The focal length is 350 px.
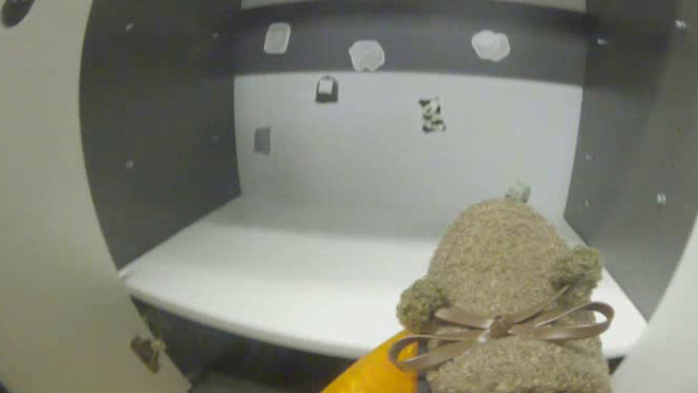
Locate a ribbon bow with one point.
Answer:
(496, 329)

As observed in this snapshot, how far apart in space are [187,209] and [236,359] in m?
0.237

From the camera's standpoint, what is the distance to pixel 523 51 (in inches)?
13.99

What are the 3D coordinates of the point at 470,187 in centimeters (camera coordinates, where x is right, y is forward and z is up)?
(16.6, 44.2, 1.4)

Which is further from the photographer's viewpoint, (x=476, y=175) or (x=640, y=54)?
(x=476, y=175)

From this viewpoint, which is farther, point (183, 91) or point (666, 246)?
point (183, 91)

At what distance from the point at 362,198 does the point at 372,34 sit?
10.22 inches

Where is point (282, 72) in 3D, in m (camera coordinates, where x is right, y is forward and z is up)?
(-0.103, 0.450, 0.196)

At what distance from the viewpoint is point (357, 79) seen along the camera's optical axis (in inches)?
16.92

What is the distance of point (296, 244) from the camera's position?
38.4 cm

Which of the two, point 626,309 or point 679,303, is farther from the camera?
point 626,309

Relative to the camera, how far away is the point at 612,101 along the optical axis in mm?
263

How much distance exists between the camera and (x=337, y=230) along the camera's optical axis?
1.386 feet

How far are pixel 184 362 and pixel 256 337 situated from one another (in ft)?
0.878

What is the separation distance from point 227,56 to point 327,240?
326 millimetres

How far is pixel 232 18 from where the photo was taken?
1.369ft

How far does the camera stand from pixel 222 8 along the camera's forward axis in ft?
1.276

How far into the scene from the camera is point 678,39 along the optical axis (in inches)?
5.20
